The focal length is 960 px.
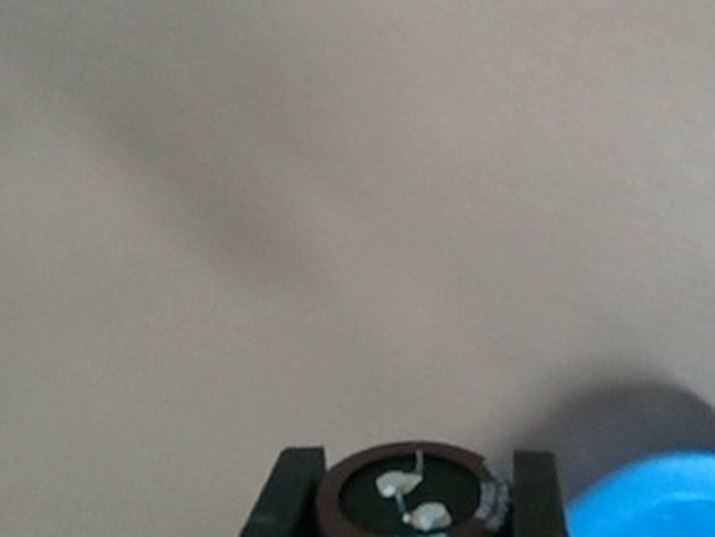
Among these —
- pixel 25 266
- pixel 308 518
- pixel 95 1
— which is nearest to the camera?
pixel 308 518

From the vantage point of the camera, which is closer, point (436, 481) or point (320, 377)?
point (436, 481)

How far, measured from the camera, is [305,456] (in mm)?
165

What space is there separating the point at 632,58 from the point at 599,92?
13 mm

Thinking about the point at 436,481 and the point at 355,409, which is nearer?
the point at 436,481

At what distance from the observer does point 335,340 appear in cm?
28.9

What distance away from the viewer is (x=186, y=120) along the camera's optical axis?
274mm

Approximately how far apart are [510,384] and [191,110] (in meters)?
0.122

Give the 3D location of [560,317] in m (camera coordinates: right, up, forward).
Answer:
(0.060, -0.014, 0.280)

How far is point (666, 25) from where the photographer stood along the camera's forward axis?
9.91 inches

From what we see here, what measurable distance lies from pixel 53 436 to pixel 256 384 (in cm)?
6.4

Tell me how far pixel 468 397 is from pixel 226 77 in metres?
0.117

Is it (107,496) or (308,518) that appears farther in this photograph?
(107,496)

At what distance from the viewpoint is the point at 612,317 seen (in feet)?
0.913

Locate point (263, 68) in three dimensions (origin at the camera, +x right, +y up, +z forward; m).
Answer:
(-0.026, 0.056, 0.268)

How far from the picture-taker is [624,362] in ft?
0.925

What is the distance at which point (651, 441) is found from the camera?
0.947ft

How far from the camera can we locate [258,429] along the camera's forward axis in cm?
30.1

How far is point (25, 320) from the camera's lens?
0.976 ft

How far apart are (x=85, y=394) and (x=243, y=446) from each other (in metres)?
0.050

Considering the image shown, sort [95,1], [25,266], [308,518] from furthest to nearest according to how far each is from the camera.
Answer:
[25,266]
[95,1]
[308,518]

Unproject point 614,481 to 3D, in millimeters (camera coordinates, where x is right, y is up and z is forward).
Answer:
(71, -58, 262)
